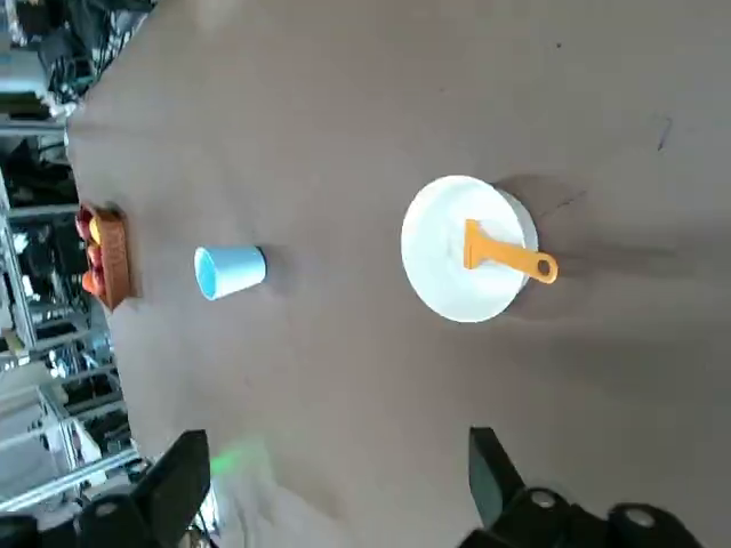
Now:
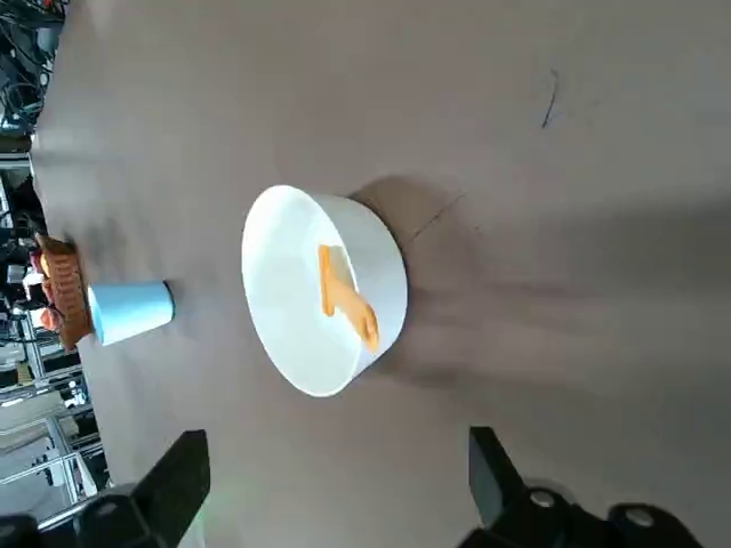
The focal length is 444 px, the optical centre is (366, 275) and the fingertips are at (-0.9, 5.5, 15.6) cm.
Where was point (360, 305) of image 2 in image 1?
[534, 255]
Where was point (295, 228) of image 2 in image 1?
[443, 206]
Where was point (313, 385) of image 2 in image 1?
[461, 315]
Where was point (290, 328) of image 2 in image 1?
[433, 277]
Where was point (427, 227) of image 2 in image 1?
[558, 210]
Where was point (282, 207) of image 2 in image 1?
[443, 190]
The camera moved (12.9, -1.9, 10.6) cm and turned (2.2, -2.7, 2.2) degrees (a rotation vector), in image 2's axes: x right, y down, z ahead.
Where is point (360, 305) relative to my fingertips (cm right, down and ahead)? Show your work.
In image 1: (534, 255)
Lens distortion: small
Corrected for the turn = (534, 255) rotated by (-2.2, 2.7, -2.2) degrees = (558, 265)
Shift in x = 558 - 360 = 198 px
Pixels from centre = 558 - 366 = 192 px
Depth = (focal length · move right - pixels from centre · move ahead) / shift = (444 · 12.9 - 192 · 10.6) / 198 = (5727.6 - 2035.2) / 198 = 3692.4 / 198 = 18.6 cm
Right of the camera = (x - centre x) · depth / focal length = (360 - 366) · 18.6 / 444 = -0.3 cm
Down from the camera = (y - centre y) · depth / focal length = (305 - 275) · 18.6 / 444 = 1.3 cm
From the fingertips = (right, down, depth) - fingertips = (-0.3, 1.3, 18.6) - (-0.9, 5.5, 15.6) = (0.6, -4.2, 3.0) cm
Between the fingers? no
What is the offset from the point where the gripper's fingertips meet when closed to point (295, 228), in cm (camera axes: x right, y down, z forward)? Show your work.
In image 1: (443, 206)
Lens distortion: small
Corrected for the turn = (443, 206) rotated by (-2.2, 2.7, -2.2) degrees = (462, 220)
Shift in x = 462 - 295 = 167 px
Pixels from centre = 462 - 366 = 96 px
Depth = (focal length · move right - pixels from centre · move ahead) / shift = (444 · 12.9 - 96 · 10.6) / 167 = (5727.6 - 1017.6) / 167 = 4710 / 167 = 28.2 cm
Right of the camera = (x - centre x) · depth / focal length = (295 - 366) · 28.2 / 444 = -4.5 cm
Down from the camera = (y - centre y) · depth / focal length = (228 - 275) · 28.2 / 444 = -3.0 cm
From the fingertips = (right, down, depth) - fingertips = (-4.5, -3.0, 28.2) - (-0.9, 5.5, 15.6) = (-3.6, -8.5, 12.6) cm
Between the fingers? no
